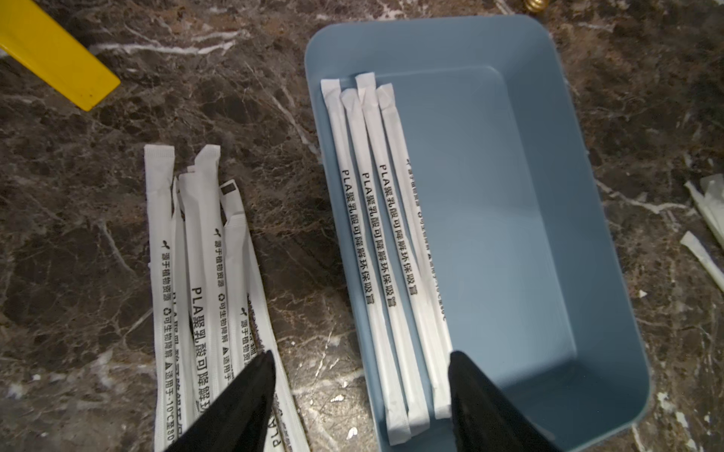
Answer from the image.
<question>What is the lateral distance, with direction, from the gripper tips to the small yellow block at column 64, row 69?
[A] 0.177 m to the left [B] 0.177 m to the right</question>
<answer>A</answer>
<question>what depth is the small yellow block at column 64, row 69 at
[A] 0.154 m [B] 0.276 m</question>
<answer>A</answer>
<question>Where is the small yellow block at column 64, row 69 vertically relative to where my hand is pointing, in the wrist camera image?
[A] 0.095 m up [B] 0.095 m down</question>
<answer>A</answer>
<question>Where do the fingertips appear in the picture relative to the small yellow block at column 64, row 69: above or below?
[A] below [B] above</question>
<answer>A</answer>
